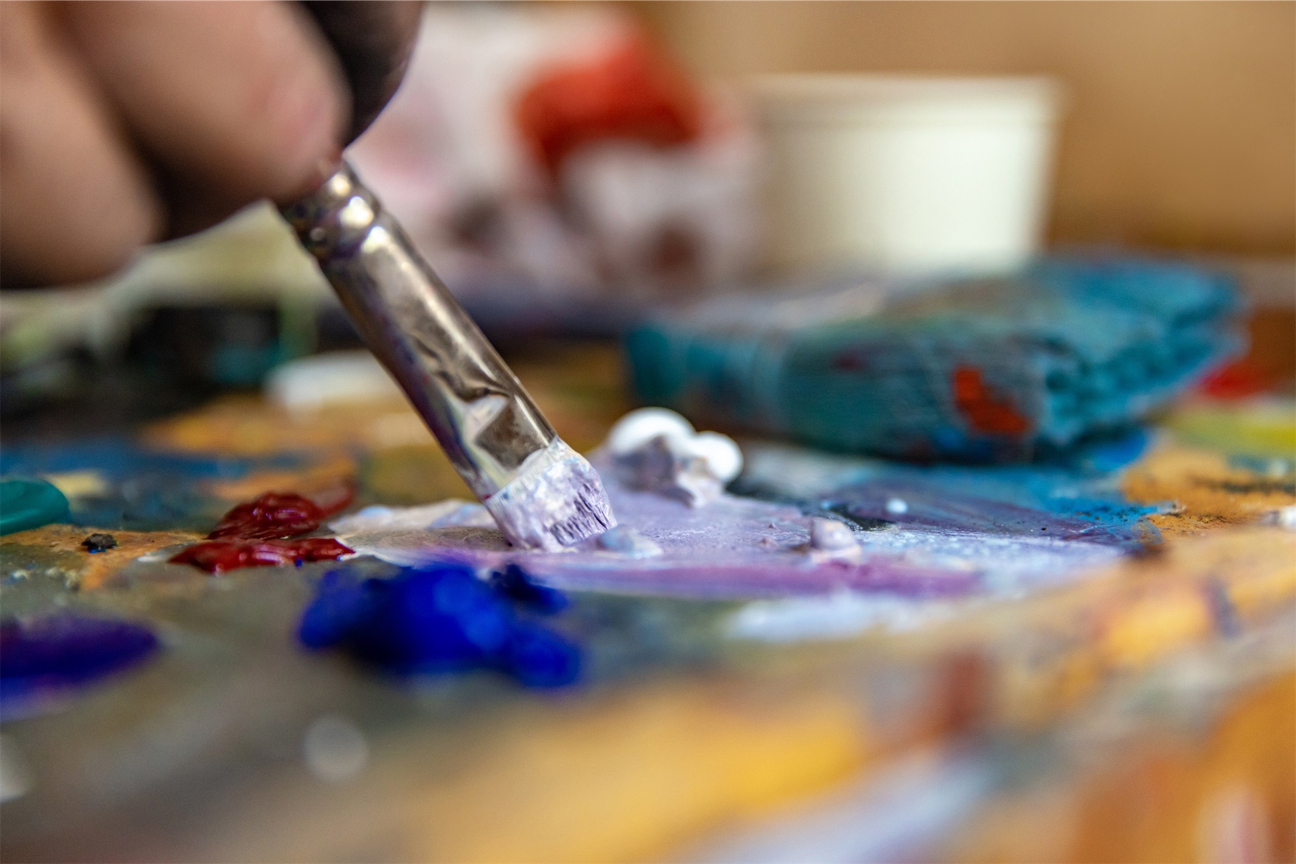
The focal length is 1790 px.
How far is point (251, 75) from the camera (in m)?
0.220
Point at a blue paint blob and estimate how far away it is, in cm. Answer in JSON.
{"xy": [439, 624], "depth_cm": 18.7}
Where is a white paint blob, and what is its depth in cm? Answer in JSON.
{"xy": [673, 456], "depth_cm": 26.0}
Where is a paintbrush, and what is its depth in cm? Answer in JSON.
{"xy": [449, 372], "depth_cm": 22.8}
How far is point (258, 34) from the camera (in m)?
0.218
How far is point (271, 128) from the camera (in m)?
0.224
